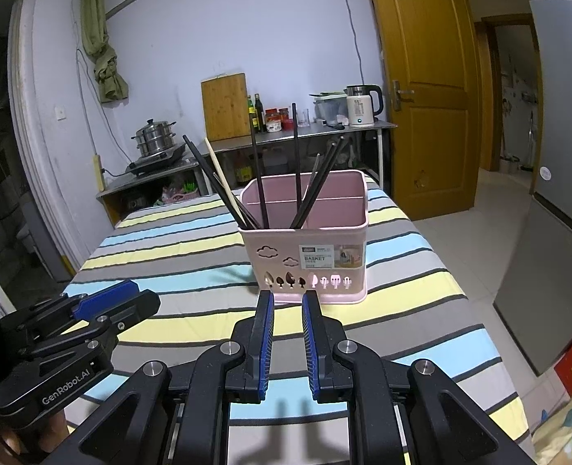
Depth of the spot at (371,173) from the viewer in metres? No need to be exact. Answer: 1.5
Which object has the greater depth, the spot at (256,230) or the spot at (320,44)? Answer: spot at (320,44)
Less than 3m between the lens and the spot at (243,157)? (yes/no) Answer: Yes
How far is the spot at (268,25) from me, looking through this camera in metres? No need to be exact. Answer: 1.3
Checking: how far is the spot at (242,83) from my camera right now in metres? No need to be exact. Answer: 1.4
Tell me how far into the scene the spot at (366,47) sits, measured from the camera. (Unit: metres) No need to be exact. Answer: 1.4
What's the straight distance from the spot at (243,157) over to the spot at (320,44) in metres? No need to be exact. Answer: 1.0
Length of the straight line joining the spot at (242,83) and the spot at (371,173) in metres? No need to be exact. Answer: 1.0
